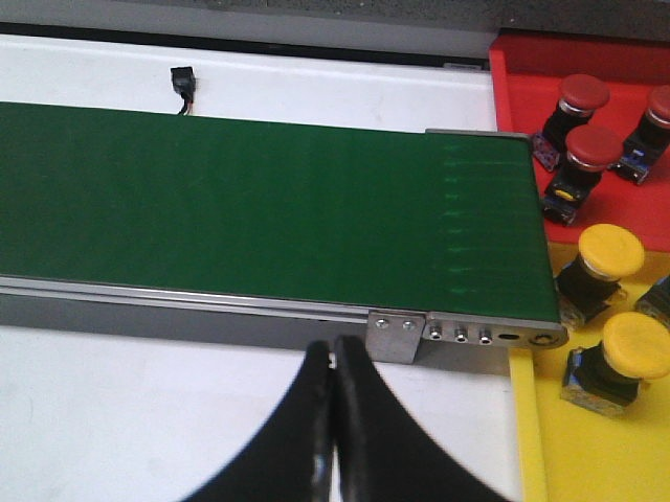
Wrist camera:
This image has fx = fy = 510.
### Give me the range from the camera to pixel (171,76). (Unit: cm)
52.5 centimetres.

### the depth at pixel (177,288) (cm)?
30.5 centimetres.

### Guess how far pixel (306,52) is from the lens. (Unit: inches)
21.6 inches.

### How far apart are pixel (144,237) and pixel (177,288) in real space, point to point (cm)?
4.5 centimetres.

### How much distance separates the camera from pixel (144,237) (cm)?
32.6 centimetres.

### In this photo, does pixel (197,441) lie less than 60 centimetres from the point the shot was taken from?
Yes.

